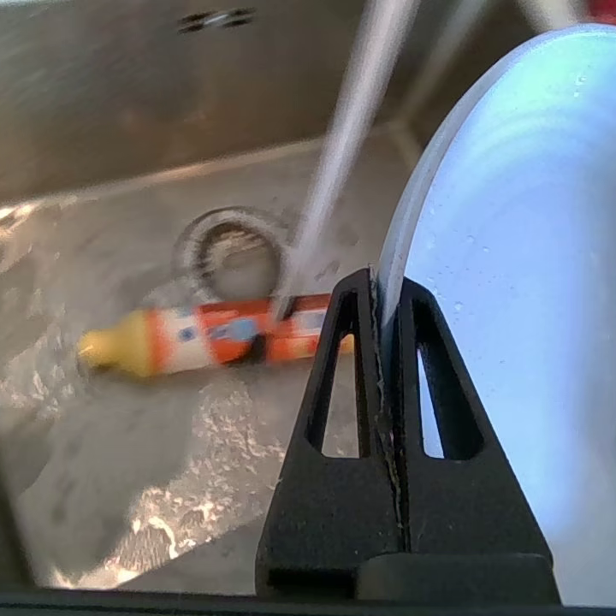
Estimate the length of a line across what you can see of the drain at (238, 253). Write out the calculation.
Real span ≈ 10.2 cm
Opposite edges: (175, 257), (282, 251)
Span in the image = √((282 − 175)² + (257 − 251)²) = 107 px
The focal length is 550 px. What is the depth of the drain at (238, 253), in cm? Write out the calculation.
Distance = focal length × real span / span in the image = 550 × 10.2 / 107 = 52.4 cm
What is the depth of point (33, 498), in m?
0.415
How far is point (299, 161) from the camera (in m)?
0.572
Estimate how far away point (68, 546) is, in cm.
41.3
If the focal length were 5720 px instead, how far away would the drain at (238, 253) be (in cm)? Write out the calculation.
Distance = focal length × real span / span in the image = 5720 × 10.2 / 107 = 545.3 cm
